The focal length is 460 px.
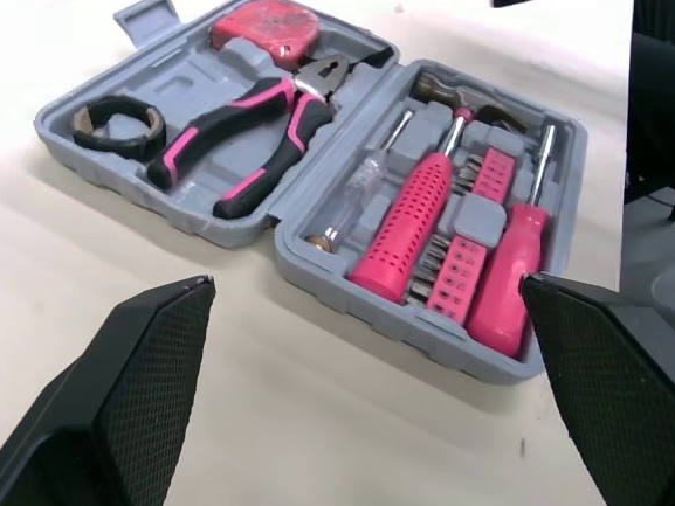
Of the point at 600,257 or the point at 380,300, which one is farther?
the point at 600,257

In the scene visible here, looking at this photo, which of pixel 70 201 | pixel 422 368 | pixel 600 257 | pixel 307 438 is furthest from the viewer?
pixel 600 257

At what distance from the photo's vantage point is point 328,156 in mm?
233

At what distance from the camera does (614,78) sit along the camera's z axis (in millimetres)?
385

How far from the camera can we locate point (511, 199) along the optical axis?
242mm

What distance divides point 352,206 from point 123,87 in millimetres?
141

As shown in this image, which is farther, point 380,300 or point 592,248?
point 592,248

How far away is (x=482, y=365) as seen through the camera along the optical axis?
175 millimetres

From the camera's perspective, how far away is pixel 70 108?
0.722ft

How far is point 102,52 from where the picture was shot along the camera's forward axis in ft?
0.943

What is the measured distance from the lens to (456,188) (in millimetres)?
243

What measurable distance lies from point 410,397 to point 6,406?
0.143 m

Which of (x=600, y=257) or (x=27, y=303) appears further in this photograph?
(x=600, y=257)

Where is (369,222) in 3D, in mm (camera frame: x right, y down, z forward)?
(15, -14, 218)

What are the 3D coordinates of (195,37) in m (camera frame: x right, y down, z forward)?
(-0.087, -0.132, 0.281)

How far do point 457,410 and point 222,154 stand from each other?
0.527 feet

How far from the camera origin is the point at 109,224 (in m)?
0.205

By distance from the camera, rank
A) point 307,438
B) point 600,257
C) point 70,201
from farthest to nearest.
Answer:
point 600,257, point 70,201, point 307,438

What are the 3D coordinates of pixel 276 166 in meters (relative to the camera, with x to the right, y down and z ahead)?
(-0.030, -0.042, 0.224)

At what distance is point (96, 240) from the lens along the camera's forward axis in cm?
19.9

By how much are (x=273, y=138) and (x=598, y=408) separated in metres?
0.205

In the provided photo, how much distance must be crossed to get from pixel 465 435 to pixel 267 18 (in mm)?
274

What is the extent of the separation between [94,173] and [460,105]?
21.3cm
